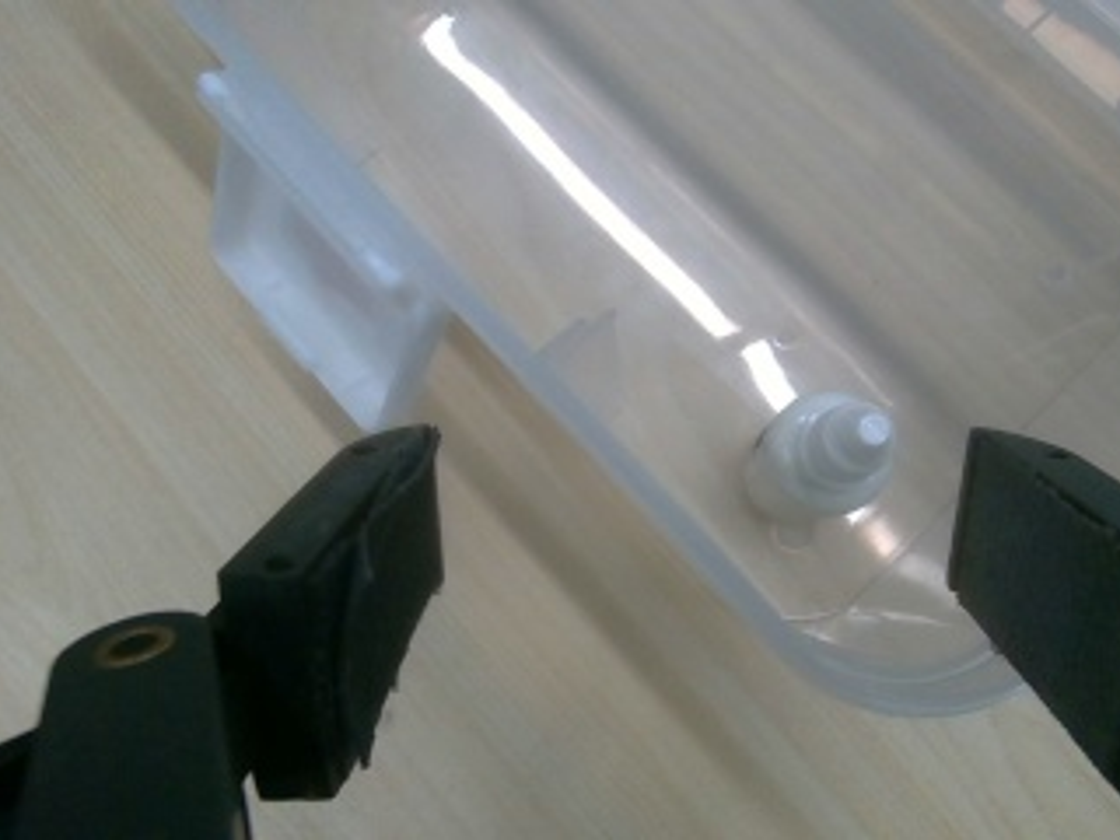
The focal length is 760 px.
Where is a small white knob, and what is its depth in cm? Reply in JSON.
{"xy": [827, 453], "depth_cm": 16.5}
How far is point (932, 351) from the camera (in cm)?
24.3
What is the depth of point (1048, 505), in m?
0.082
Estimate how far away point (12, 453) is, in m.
0.241
